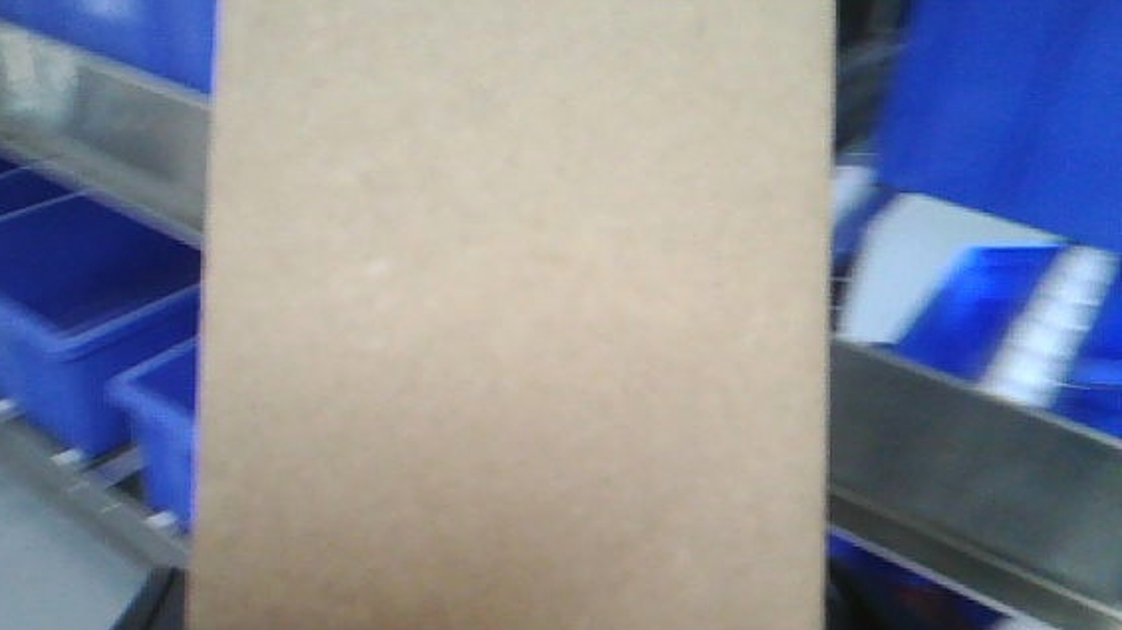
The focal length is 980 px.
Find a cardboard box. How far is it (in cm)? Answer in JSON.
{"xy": [507, 396], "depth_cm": 8.2}
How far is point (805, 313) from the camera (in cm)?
8.3
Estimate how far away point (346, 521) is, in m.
0.08
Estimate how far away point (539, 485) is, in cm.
8.2
